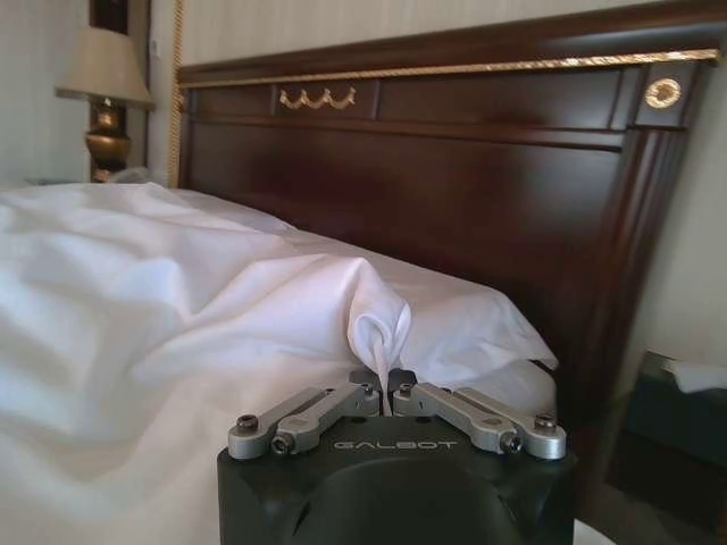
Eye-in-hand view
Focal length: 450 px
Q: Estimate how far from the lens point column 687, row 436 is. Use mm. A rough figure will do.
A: 611
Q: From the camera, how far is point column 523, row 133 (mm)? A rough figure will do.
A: 821
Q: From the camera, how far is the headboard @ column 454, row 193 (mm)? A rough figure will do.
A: 928
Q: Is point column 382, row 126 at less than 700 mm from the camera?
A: No.
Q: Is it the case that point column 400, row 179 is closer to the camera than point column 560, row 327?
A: No.
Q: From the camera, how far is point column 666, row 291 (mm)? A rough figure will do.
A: 784
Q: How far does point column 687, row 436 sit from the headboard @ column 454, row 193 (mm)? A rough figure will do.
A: 567
